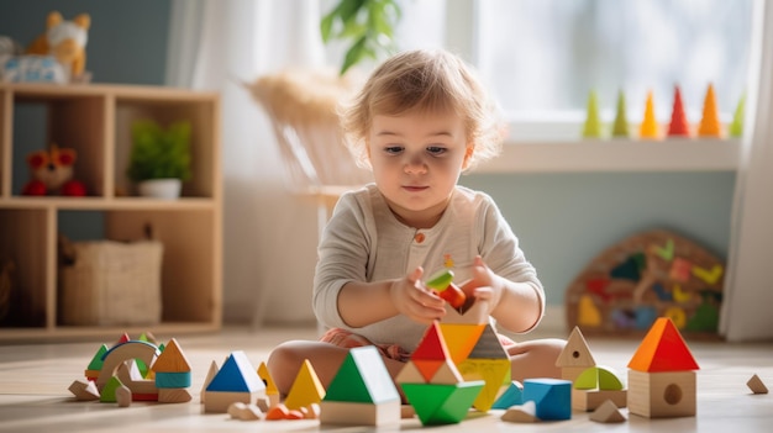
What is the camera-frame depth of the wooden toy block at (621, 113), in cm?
320.3
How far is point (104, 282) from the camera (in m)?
3.076
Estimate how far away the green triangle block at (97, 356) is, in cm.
170.4
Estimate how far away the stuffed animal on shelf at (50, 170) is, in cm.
306.8
